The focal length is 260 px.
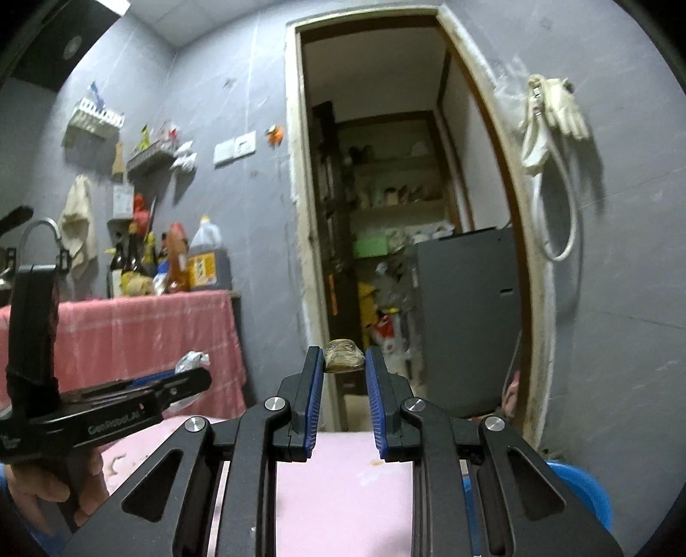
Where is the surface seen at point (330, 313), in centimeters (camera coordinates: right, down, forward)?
(-3.1, 8.8, 84.4)

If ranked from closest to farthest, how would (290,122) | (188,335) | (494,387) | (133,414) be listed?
(133,414) → (188,335) → (290,122) → (494,387)

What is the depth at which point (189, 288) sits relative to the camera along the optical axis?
719 millimetres

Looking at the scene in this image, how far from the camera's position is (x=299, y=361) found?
2.482 feet

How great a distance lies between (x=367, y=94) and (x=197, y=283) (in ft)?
5.826

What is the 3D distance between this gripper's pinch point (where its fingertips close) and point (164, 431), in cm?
41.9

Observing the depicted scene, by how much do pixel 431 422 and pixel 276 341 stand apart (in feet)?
2.441

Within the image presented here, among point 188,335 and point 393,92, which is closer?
point 188,335

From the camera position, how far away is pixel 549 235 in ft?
1.922

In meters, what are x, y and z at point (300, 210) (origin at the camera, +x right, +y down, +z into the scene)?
(-0.119, -0.224, 0.754)

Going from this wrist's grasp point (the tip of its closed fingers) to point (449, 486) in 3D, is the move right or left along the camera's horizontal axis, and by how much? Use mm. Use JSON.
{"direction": "right", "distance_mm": 24}

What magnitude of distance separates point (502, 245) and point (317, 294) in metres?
0.824

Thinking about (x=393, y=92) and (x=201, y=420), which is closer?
(x=201, y=420)

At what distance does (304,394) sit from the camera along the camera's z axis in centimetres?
8.4

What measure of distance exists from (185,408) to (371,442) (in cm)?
42.4

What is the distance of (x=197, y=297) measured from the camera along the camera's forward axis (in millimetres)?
572

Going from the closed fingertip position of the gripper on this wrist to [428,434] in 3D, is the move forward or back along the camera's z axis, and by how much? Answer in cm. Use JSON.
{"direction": "back", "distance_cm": 6.7}

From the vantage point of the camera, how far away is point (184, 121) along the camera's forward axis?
828mm

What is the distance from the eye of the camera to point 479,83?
639 mm

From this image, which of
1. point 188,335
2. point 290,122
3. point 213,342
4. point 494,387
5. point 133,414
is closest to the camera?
point 133,414

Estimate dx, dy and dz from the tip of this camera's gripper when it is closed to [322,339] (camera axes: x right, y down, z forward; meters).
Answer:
(-0.053, 0.121, 0.627)

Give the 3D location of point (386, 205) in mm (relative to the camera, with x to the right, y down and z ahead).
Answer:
(349, -619, 1936)

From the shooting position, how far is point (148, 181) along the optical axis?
86.3 centimetres

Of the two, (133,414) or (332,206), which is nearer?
(133,414)

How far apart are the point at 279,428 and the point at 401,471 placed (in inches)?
10.05

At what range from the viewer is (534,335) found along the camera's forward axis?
0.652 meters

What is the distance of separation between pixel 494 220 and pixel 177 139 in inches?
63.79
